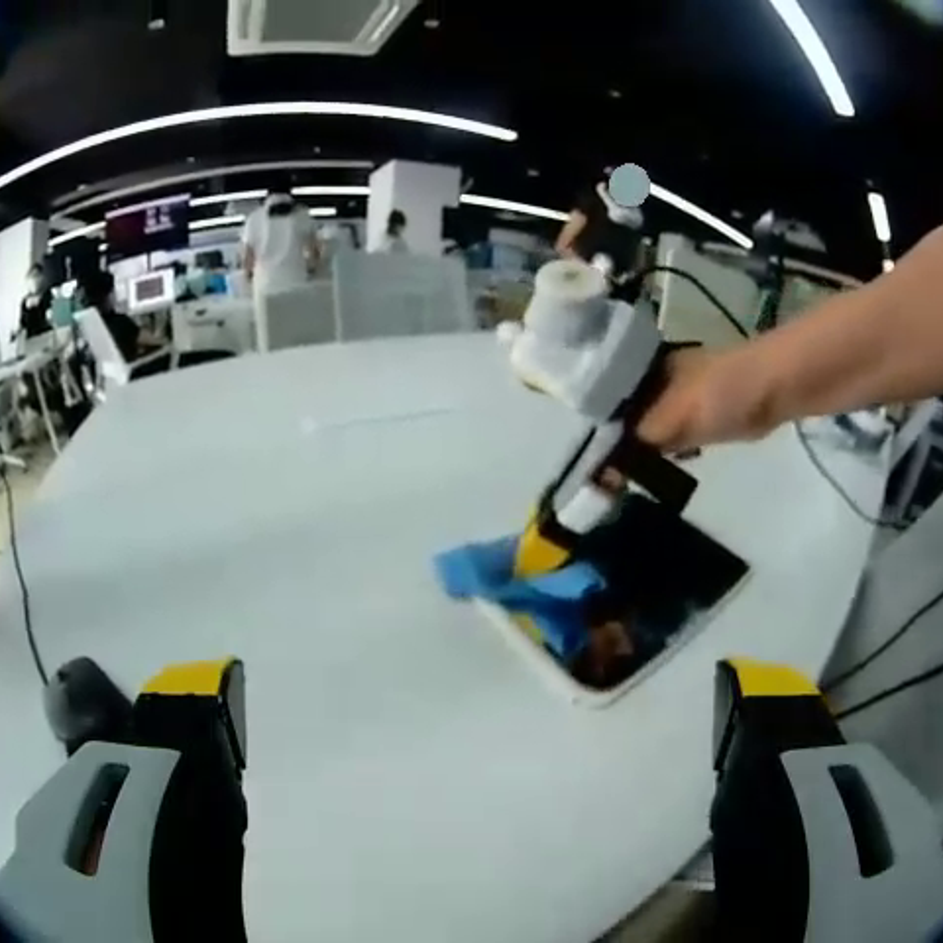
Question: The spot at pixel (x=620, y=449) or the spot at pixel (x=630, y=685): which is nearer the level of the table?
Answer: The spot at pixel (x=630, y=685).

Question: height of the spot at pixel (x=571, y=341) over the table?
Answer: 18.4cm.

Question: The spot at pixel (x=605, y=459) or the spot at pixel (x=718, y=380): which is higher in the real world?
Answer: The spot at pixel (x=718, y=380).

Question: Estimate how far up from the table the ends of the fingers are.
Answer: 11.4cm.

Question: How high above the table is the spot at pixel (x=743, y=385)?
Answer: 17.8cm.

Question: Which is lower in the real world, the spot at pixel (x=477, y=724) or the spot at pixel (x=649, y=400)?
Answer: The spot at pixel (x=477, y=724).

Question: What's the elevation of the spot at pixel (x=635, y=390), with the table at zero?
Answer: 16.2cm.

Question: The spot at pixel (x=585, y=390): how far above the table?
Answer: 16.1cm.

